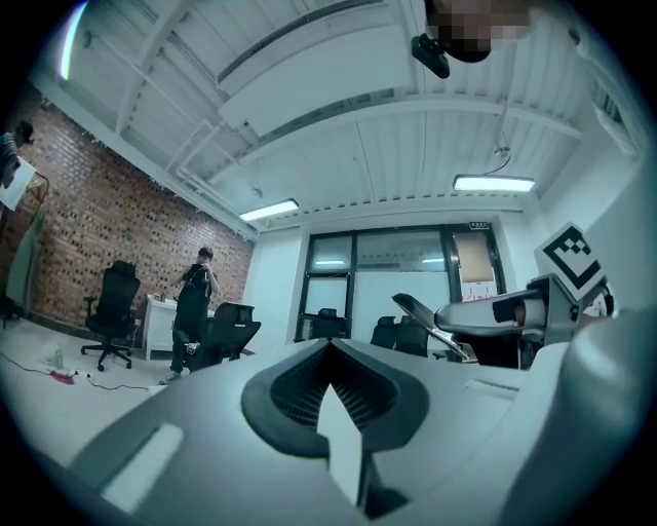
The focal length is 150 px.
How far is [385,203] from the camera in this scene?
92.47 inches

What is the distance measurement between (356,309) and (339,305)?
0.970 feet

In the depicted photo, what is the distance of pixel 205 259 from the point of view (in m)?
1.469

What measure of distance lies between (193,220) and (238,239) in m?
1.025

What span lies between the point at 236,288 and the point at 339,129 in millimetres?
3190

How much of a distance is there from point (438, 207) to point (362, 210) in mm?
1206

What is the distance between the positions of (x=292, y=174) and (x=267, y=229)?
1.577 metres

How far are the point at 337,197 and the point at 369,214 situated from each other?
585 mm

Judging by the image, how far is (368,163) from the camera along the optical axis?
68.65 inches

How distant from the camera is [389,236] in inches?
101.03

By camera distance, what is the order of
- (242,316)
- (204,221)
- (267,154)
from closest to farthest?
(242,316), (267,154), (204,221)

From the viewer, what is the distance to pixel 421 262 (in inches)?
87.23

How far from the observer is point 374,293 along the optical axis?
92.36 inches

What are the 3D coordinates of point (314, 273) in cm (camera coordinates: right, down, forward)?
(-22.2, 23.8, 282.3)

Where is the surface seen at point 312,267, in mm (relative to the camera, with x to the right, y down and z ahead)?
(-269, 129, 2932)

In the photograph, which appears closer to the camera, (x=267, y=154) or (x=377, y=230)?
(x=267, y=154)

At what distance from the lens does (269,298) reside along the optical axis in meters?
2.682

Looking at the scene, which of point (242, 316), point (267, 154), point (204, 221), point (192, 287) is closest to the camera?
point (242, 316)

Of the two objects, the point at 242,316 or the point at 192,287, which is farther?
the point at 192,287

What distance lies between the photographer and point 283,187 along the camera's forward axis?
7.489 ft

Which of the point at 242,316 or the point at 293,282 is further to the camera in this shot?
the point at 293,282

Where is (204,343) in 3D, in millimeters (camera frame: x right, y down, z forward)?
(-917, 625, 904)

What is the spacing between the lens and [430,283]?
2.059m
